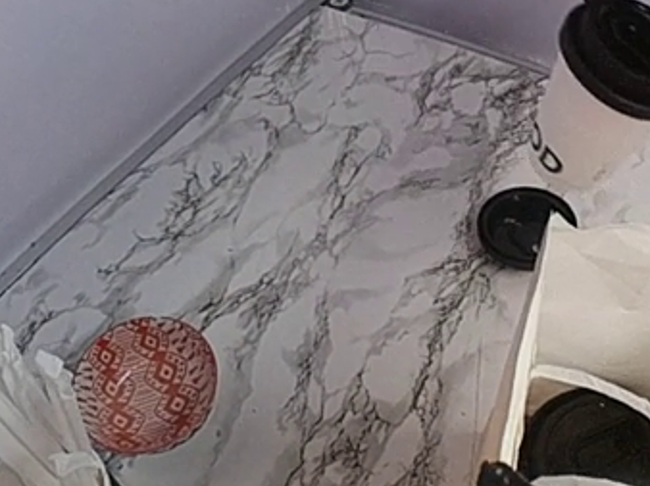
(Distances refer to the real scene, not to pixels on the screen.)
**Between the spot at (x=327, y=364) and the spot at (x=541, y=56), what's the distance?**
19.0 inches

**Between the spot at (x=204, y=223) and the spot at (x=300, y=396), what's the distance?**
8.3 inches

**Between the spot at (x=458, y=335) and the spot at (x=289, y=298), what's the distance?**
5.9 inches

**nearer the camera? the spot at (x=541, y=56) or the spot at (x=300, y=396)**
the spot at (x=300, y=396)

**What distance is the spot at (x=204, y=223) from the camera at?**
24.9 inches

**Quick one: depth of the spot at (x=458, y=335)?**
20.8 inches

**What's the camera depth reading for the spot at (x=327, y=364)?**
20.8 inches

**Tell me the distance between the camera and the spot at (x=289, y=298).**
22.4 inches

